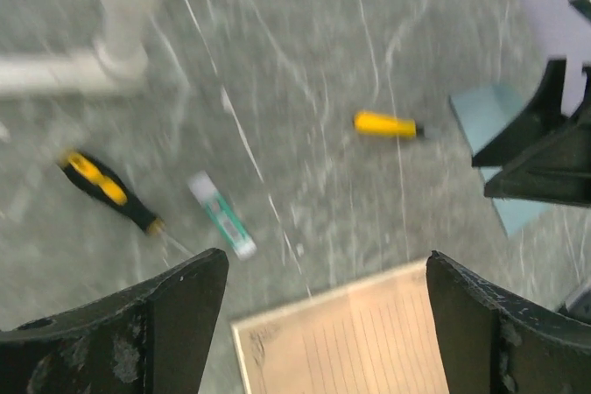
I need the width of the yellow-handled screwdriver at (x=92, y=177).
2.2 cm
What's the distance to the yellow-handled screwdriver at (x=92, y=177) from the camera position?
28.3 cm
